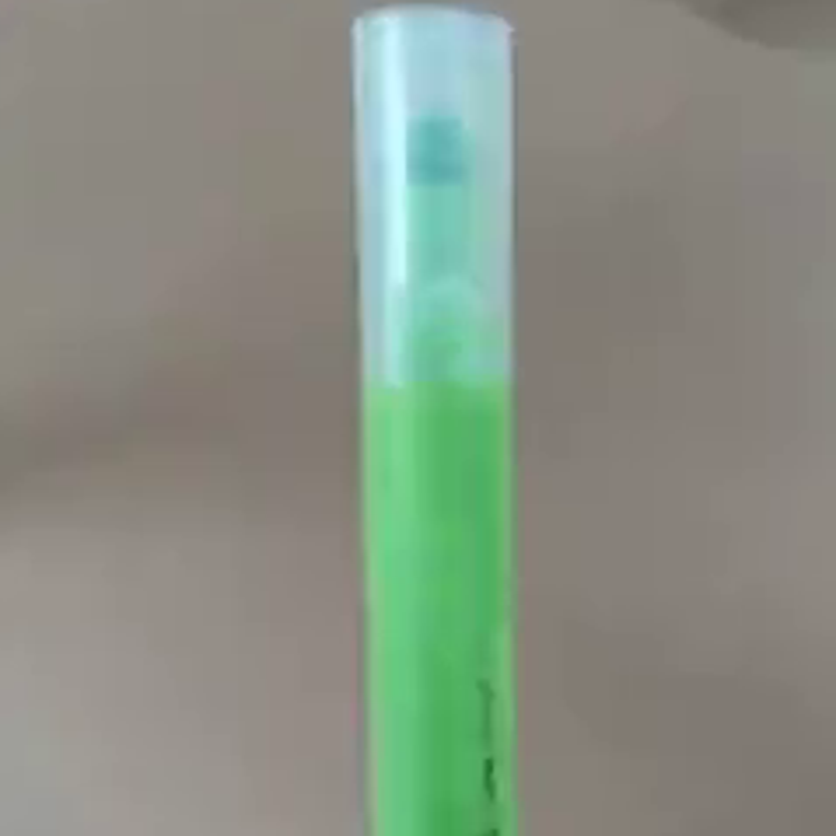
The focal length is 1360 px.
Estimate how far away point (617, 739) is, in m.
0.498
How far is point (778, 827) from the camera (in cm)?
48.6
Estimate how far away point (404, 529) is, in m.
0.134
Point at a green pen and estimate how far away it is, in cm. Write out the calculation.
Pixel: (428, 61)
Edge pixels: (370, 628), (510, 627)
Span in the image = sqrt((510 - 370)**2 + (628 - 627)**2) = 140 px
Real span ~ 1.4 cm
Depth = focal length * real span / span in the image = 1360 * 1.4 / 140 = 13.6 cm
